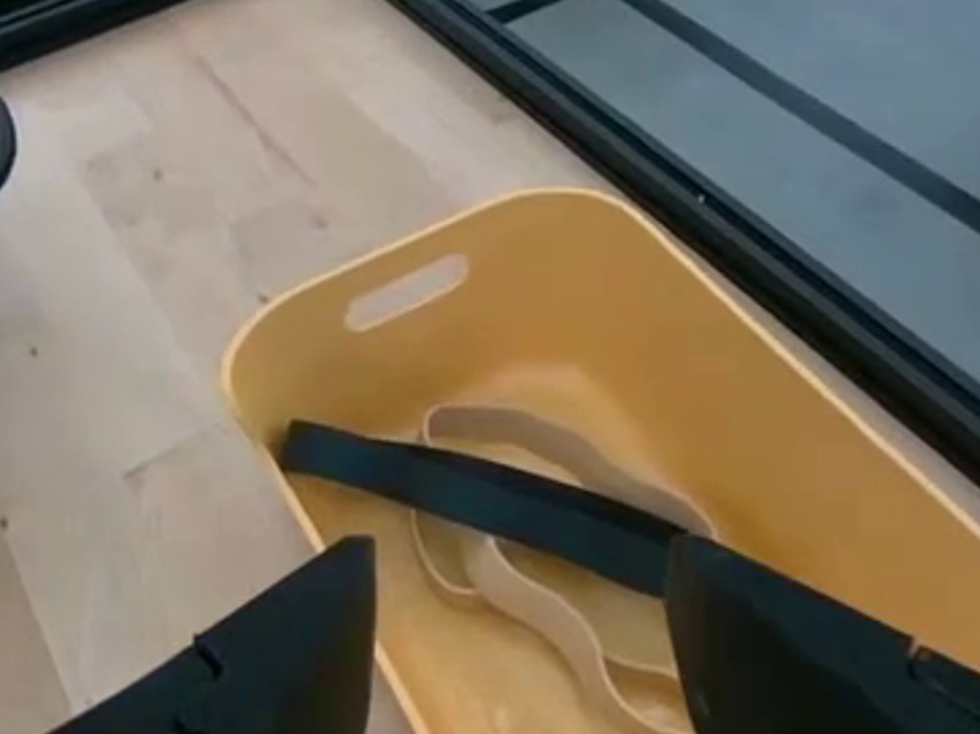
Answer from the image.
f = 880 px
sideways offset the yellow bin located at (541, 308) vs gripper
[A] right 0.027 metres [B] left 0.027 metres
A
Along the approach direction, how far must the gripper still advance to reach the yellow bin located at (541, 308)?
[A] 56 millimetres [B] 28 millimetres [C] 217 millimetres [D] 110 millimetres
C
